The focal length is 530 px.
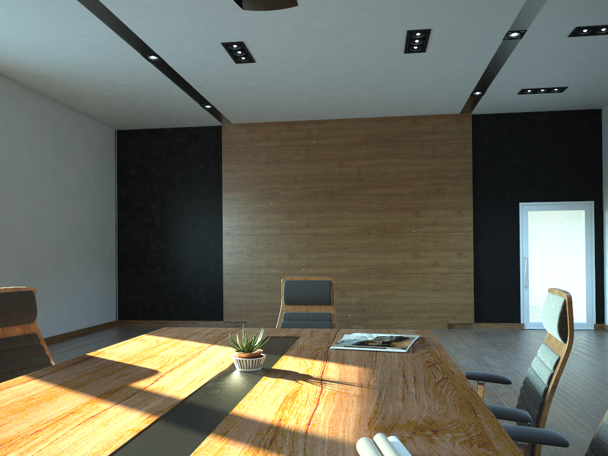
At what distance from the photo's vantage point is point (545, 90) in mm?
7848

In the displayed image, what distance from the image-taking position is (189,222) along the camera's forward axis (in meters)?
9.81

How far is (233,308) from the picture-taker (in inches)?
377

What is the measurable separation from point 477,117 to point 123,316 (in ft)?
24.3

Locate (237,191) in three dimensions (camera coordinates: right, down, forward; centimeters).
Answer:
(-121, -111, 958)

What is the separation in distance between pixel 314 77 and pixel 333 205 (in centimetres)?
270

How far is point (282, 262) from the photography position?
31.0 ft

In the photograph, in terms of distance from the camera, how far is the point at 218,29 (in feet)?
18.5

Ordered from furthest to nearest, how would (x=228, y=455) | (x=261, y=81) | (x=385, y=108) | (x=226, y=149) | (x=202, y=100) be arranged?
(x=226, y=149), (x=385, y=108), (x=202, y=100), (x=261, y=81), (x=228, y=455)

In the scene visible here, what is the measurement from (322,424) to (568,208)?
28.6 feet

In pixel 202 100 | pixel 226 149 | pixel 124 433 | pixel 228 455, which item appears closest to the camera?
pixel 228 455

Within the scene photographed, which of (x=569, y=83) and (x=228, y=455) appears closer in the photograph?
(x=228, y=455)

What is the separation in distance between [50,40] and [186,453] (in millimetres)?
5962

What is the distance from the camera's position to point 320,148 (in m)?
9.39

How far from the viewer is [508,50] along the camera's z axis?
630 centimetres

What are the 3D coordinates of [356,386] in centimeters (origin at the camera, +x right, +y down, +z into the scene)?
(19, 49, 192)

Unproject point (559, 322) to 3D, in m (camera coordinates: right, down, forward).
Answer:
(1.03, 0.28, 2.11)

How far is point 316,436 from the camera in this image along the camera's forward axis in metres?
1.39

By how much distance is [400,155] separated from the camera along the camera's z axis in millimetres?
9188

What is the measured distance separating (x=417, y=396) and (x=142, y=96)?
7.34 meters

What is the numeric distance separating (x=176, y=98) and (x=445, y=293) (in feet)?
17.9

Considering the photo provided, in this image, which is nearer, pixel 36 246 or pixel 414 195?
pixel 36 246
